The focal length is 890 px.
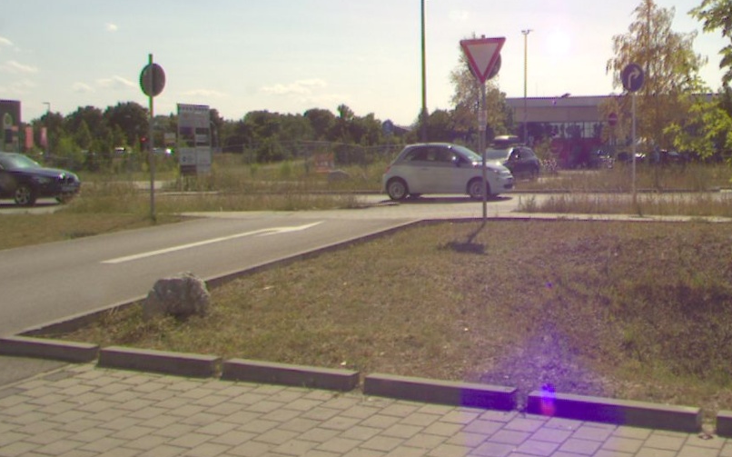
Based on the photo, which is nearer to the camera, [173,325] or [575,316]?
[173,325]

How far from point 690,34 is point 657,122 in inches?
156

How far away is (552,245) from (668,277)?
1665 mm

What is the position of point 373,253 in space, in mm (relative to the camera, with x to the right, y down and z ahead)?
(129, 310, 11480)

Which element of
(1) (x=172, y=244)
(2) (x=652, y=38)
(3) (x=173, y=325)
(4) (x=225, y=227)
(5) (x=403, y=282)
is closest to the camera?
(3) (x=173, y=325)

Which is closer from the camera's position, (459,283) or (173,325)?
(173,325)

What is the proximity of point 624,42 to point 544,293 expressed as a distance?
3093 centimetres

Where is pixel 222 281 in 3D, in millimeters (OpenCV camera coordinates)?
(-1428, 515, 9813)

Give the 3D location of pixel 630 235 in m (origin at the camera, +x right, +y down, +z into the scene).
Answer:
(3.78, 0.13, 12.41)

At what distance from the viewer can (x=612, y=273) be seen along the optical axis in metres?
11.4

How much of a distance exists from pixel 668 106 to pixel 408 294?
101ft

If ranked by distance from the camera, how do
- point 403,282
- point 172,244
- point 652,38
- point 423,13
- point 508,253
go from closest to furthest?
1. point 403,282
2. point 508,253
3. point 172,244
4. point 423,13
5. point 652,38

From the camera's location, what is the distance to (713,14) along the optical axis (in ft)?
27.7

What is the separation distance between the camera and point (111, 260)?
12.0 m

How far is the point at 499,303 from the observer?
975 cm

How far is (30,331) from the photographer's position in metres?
7.74

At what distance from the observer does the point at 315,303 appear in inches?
341

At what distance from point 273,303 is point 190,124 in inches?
1256

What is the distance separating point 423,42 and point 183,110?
1453 centimetres

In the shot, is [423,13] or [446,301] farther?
[423,13]

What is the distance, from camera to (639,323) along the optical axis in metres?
10.5

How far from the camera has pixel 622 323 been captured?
34.5ft

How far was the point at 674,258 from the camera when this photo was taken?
11.6m
